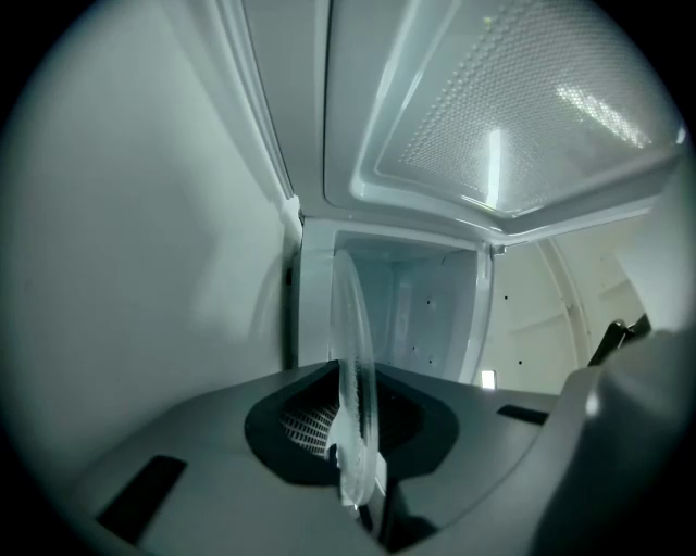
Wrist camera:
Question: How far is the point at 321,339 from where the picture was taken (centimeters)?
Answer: 13.8 cm

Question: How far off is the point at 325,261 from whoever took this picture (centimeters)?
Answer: 13.9 cm

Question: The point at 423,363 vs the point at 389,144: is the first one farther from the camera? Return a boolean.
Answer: true

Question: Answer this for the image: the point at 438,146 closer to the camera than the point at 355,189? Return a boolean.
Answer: true

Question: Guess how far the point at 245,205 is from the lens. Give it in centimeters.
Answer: 7.3 cm

